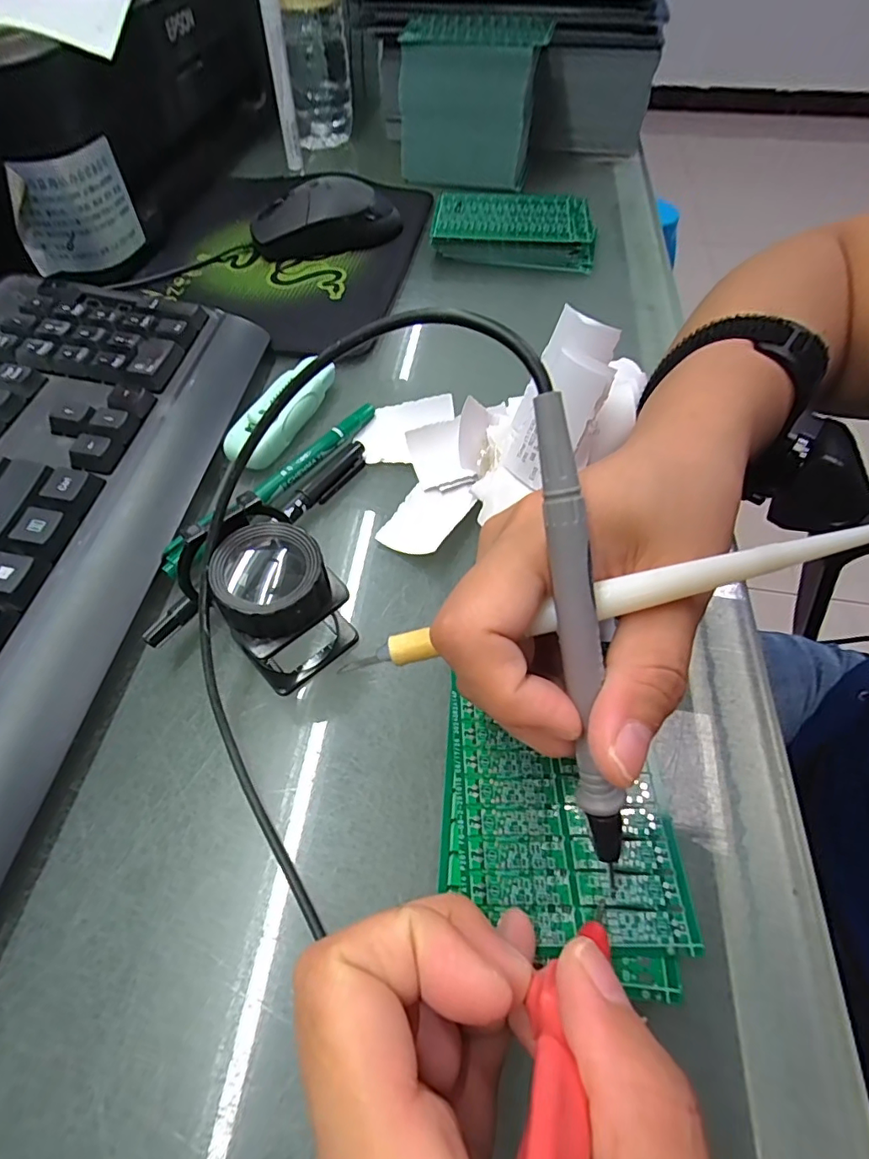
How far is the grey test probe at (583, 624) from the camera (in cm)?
13.2
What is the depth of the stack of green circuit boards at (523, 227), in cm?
38.4
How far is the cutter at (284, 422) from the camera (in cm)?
28.1
